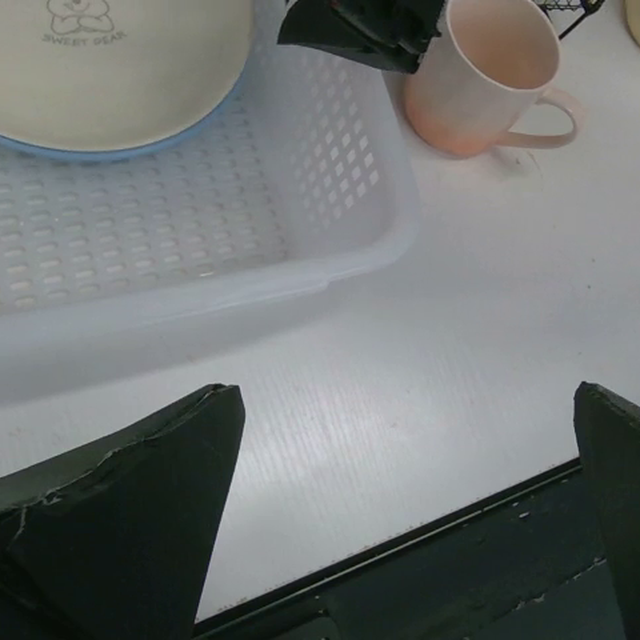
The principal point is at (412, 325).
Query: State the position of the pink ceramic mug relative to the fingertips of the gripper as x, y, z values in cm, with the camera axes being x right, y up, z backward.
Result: (5.6, 17.7, -21.3)
